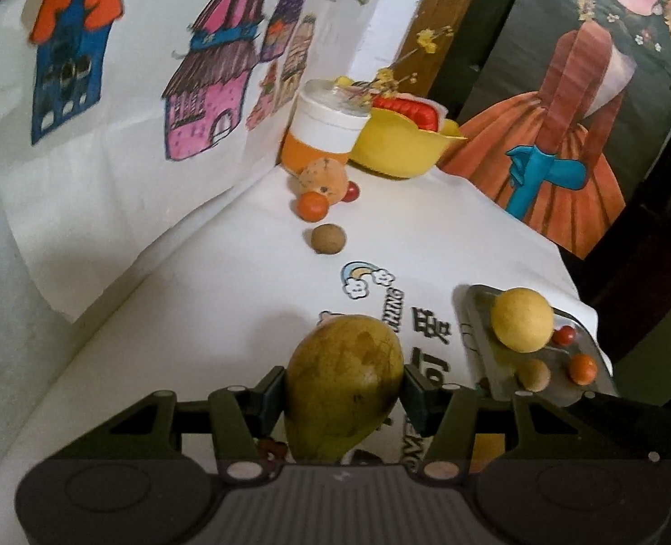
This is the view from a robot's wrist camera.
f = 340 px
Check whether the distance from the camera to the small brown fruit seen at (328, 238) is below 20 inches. Yes.
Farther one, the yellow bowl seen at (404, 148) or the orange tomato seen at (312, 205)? yellow bowl
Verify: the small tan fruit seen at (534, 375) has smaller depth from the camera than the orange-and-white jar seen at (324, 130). Yes.
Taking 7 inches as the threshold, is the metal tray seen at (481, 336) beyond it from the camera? Yes.
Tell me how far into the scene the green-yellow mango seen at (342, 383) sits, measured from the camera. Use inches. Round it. 5
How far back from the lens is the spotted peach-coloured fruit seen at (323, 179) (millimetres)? 319
